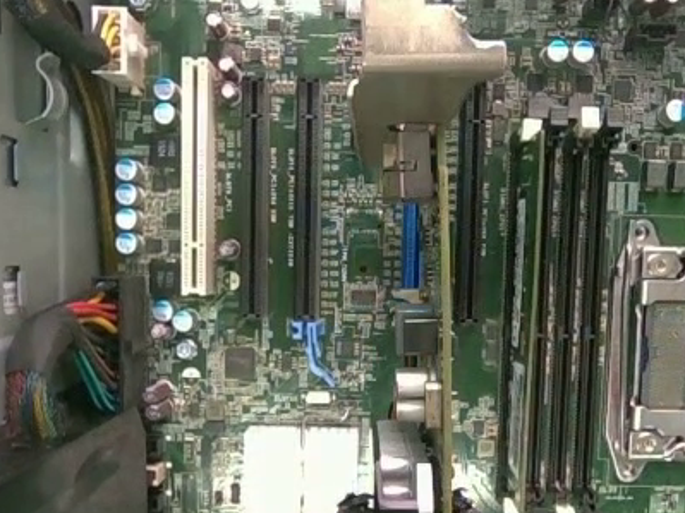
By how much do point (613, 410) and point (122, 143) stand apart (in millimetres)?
215

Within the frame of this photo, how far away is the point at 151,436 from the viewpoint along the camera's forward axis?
26.2 centimetres

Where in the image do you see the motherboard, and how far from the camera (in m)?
(359, 270), 0.262 m

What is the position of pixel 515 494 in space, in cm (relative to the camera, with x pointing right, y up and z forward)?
(6.5, -8.9, 24.2)

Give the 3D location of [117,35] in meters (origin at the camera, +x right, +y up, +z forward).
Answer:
(-0.077, 0.075, 0.242)

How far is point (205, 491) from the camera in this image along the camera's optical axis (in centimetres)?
26.4

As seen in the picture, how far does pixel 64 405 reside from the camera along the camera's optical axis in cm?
20.9

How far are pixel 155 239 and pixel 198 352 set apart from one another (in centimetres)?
4.6

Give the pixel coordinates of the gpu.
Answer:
(421, 64)

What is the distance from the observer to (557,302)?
25.6 centimetres

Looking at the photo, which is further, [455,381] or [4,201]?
[455,381]

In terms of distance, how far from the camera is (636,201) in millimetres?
257

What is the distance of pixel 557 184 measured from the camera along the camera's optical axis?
0.257 meters

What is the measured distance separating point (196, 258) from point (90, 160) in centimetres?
5.5

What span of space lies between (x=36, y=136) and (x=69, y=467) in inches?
4.15

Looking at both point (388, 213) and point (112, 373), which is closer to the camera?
point (112, 373)

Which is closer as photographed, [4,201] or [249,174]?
[4,201]

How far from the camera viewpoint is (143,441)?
23.9 cm

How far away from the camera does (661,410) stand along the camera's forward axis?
25.2cm
